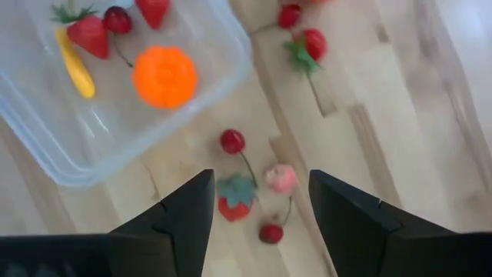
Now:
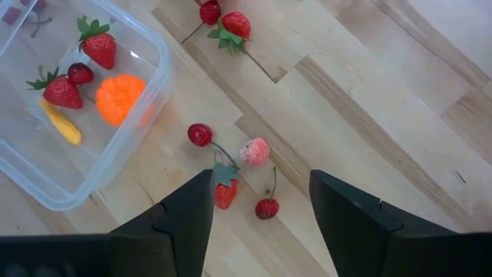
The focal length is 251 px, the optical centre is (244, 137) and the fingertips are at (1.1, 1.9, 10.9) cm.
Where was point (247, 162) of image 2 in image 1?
[270, 187]
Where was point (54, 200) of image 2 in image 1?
[59, 170]
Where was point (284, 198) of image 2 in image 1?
[289, 230]
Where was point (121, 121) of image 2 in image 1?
[157, 101]
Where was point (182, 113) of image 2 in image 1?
[219, 111]
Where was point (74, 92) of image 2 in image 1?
[104, 39]
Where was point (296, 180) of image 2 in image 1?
[307, 217]
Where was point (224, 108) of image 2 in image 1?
[263, 120]
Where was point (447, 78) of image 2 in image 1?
[469, 174]
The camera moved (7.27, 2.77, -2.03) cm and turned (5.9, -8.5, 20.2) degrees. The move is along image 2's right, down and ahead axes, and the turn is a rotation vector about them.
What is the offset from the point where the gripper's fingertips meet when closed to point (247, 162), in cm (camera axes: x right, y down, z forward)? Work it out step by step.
Match in image 1: (270, 187)
Lens distortion: small
Without the rotation = (270, 187) rotated by (-5.9, 8.5, -20.2) degrees = (330, 196)
Shift in x = 330 - 247 = 83 px
Pixels from centre = 330 - 244 = 86 px
Depth = (focal length * move right - pixels from centre * move ahead) / shift = (251 * 7.27 - 86 * (-2.03)) / 83 = (1824.77 - (-174.58)) / 83 = 1999.35 / 83 = 24.1 cm
Right of the camera = (x - centre x) * depth / focal length = (247 - 244) * 24.1 / 251 = 0.3 cm
Down from the camera = (y - centre y) * depth / focal length = (162 - 137) * 24.1 / 251 = 2.4 cm
Offset = (right, down, depth) - fingertips = (0.3, 2.4, 24.1) - (1.1, 1.9, 10.9) = (-0.8, 0.5, 13.2) cm
Between the fingers? no
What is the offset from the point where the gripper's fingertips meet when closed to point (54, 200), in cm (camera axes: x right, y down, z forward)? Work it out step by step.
Match in image 1: (59, 170)
Lens distortion: small
Without the rotation = (59, 170) rotated by (-5.9, 8.5, -20.2) degrees = (131, 245)
Shift in x = 131 - 54 = 77 px
Pixels from centre = 131 - 244 = -113 px
Depth = (focal length * move right - pixels from centre * move ahead) / shift = (251 * 7.27 - (-113) * (-2.03)) / 77 = (1824.77 - 229.39) / 77 = 1595.38 / 77 = 20.7 cm
Right of the camera ≈ -15.9 cm
Down from the camera ≈ 5.2 cm
Offset = (right, down, depth) - fingertips = (-15.9, 5.2, 20.7) - (1.1, 1.9, 10.9) = (-17.0, 3.3, 9.8) cm
Between the fingers? no
